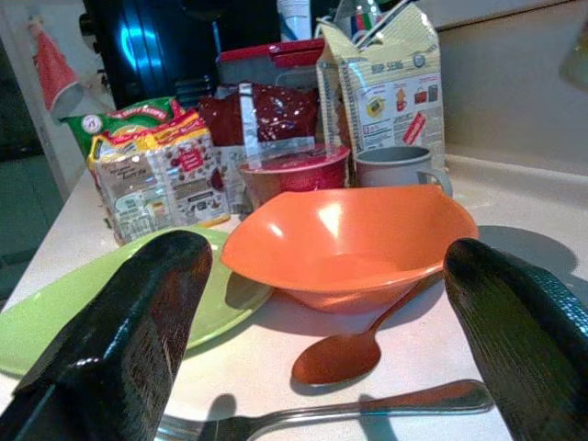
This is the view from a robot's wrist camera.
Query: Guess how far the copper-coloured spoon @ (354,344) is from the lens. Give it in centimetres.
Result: 23.9
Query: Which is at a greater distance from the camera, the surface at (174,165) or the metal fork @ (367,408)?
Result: surface at (174,165)
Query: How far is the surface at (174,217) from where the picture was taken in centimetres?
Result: 46.1
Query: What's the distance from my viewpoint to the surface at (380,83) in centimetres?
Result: 42.7
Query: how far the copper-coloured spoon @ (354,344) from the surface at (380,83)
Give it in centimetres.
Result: 30.8
